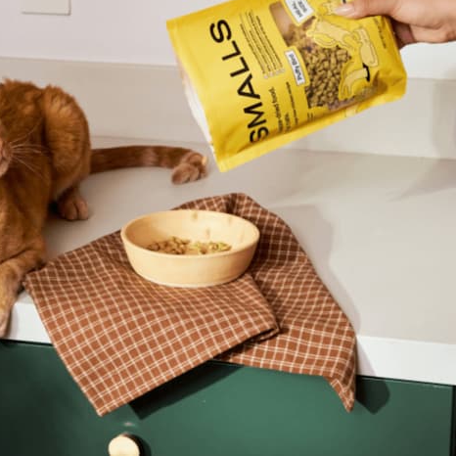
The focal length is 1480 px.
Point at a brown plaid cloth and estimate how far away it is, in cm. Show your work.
Location: (192, 323)
Endpoints: (42, 317), (344, 317)
Size in pixels = 344 - 42 = 302 px
Physical size ≈ 30.6 cm
Distance from the camera = focal length × physical size / size in pixels = 1480 × 30.6 / 302 = 150.0 cm
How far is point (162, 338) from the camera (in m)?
1.488
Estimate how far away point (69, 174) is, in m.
1.803
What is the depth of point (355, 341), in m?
1.483
